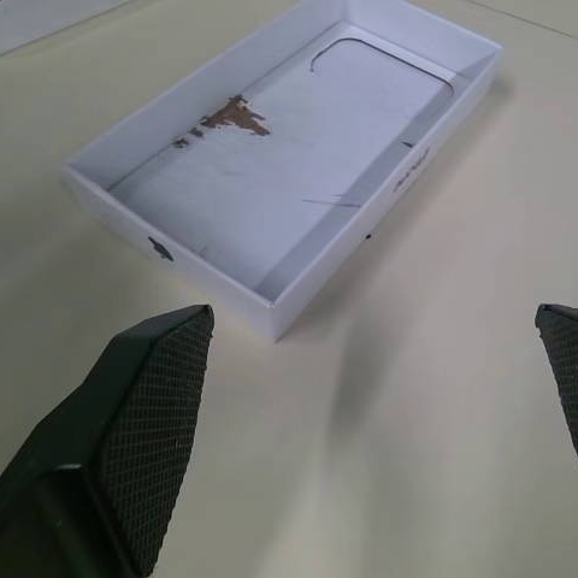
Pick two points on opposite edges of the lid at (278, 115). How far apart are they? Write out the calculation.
Physical size ≈ 10.8 cm
Edges: (211, 60), (391, 207)
Apparent size = √((391 − 211)² + (207 − 60)²) = 232 px
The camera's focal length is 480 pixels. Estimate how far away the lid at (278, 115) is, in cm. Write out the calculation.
Distance = focal length × physical size ÷ apparent size = 480 × 10.8 ÷ 232 = 22.3 cm
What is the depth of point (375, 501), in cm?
14.8
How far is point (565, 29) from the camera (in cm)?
30.8
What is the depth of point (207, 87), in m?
0.223
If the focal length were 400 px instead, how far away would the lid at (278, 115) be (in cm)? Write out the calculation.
Distance = focal length × physical size ÷ apparent size = 400 × 10.8 ÷ 232 = 18.6 cm
